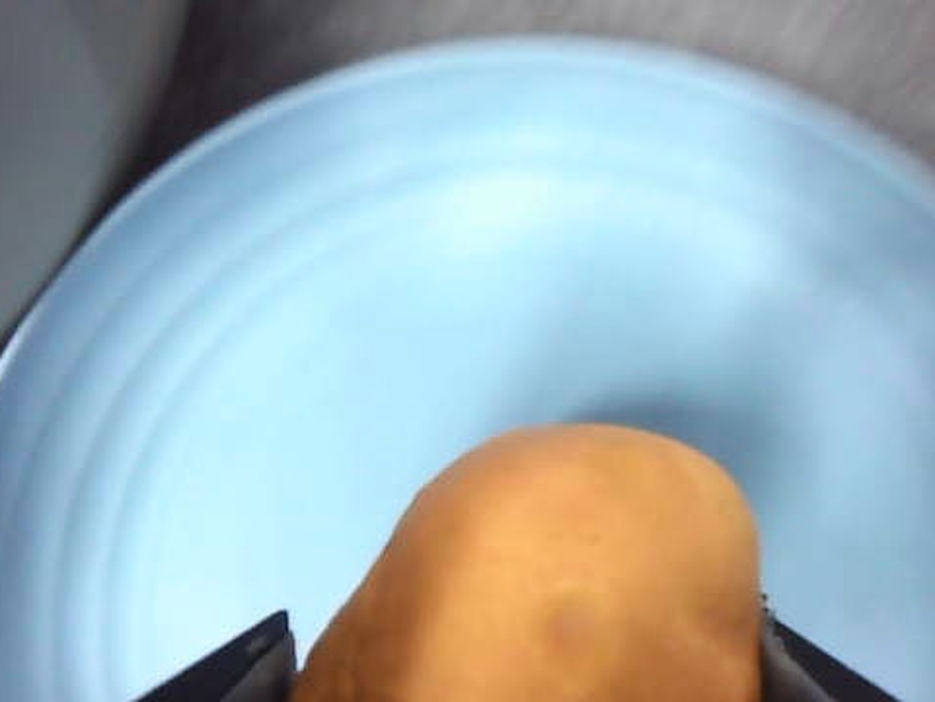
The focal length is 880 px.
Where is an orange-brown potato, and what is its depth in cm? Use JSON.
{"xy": [532, 683], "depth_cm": 9.1}
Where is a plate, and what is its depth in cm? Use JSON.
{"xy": [450, 244], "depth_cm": 17.0}
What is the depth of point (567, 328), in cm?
16.8
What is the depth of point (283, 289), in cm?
16.9
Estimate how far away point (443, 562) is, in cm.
10.0
